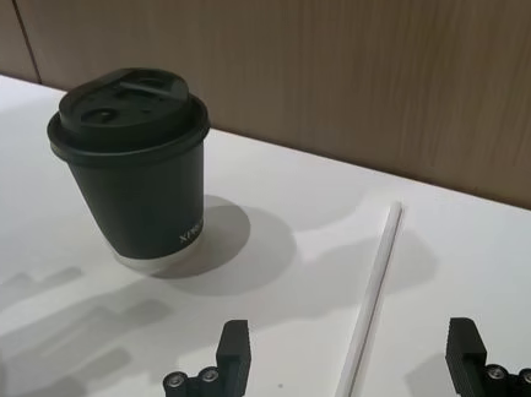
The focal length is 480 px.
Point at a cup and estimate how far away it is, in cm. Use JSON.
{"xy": [129, 130], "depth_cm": 24.8}
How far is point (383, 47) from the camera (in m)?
0.363
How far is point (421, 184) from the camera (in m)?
0.407
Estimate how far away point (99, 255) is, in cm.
32.5
